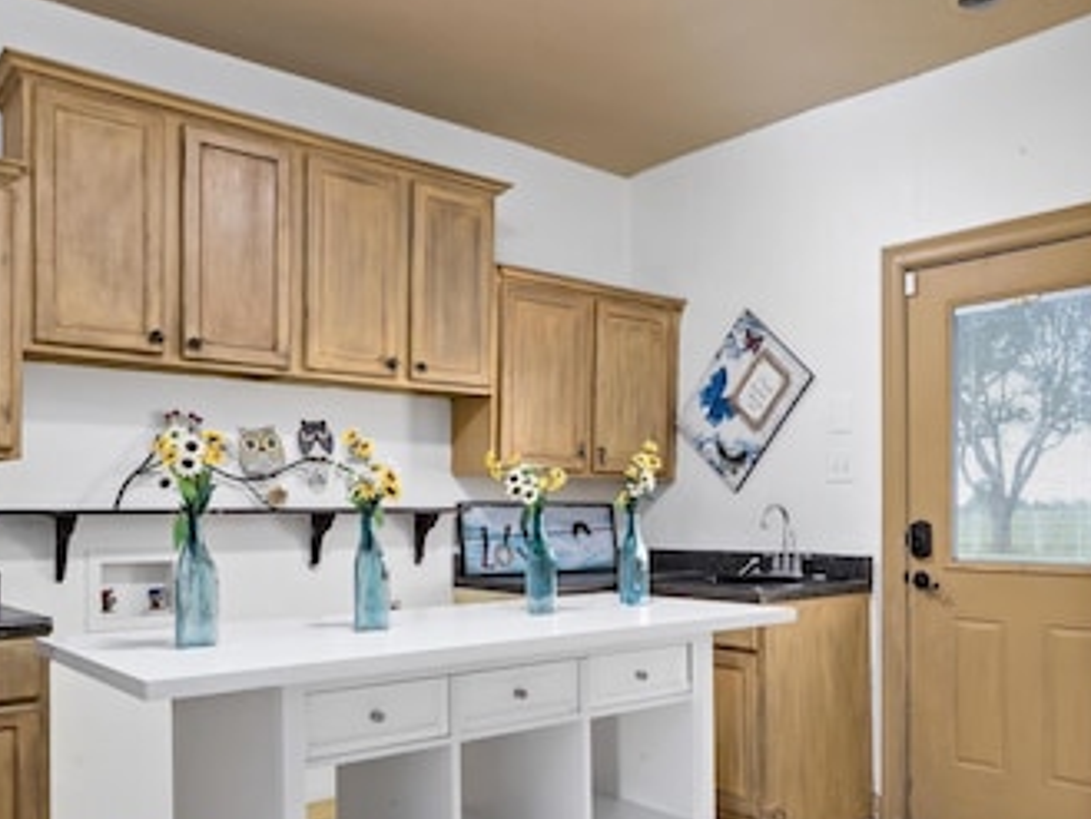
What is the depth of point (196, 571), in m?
2.029
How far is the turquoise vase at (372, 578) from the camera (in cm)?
228.3
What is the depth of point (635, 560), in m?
2.762
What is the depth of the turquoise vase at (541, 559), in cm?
260.2
